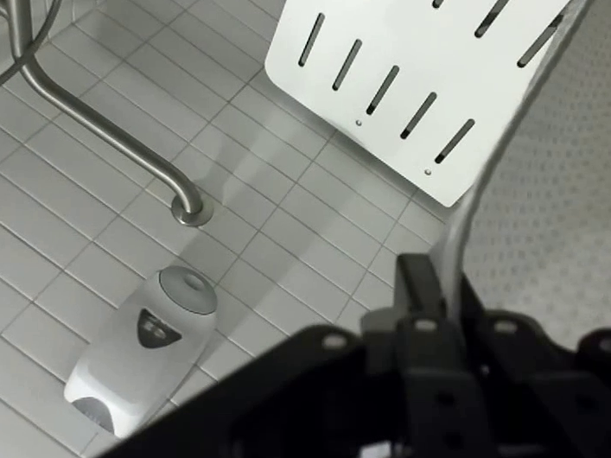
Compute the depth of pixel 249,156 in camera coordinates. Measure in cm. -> The camera sees pixel 249,156 at a depth of 135.8 centimetres.
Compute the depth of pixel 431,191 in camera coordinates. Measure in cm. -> The camera sees pixel 431,191 at a depth of 142.7 centimetres.
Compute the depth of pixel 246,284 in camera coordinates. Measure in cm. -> The camera sees pixel 246,284 at a depth of 121.2 centimetres.
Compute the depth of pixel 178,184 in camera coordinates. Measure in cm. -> The camera sees pixel 178,184 at a depth of 122.1 centimetres.
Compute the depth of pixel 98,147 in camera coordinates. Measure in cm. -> The camera sees pixel 98,147 at a depth of 125.2 centimetres.
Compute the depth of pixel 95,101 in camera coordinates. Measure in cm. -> The camera sees pixel 95,101 at a depth of 129.3 centimetres.
